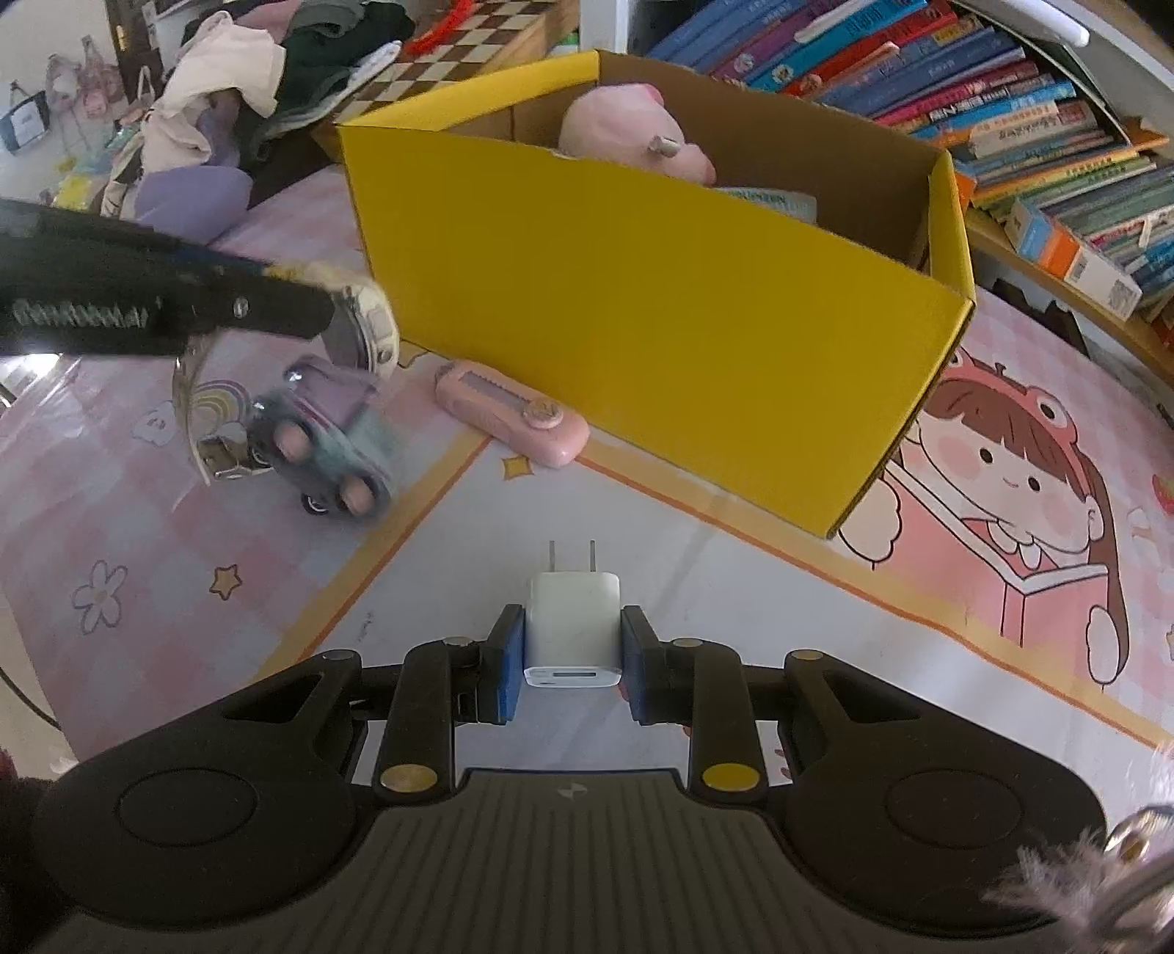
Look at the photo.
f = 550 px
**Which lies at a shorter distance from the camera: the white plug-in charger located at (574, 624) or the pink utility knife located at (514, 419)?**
The white plug-in charger.

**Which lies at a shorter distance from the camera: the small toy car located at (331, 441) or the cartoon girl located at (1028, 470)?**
The small toy car.

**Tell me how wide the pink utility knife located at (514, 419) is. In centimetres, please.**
2.6 cm.

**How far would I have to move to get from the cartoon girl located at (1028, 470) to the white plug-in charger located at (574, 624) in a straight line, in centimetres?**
27.4 cm.

